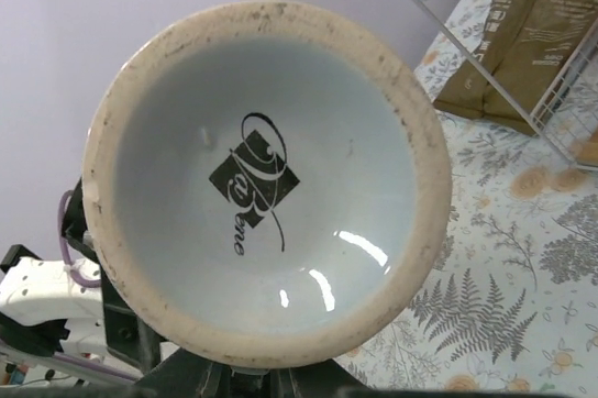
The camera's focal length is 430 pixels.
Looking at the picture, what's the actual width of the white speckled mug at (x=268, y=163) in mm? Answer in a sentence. That'd be about 66 mm.
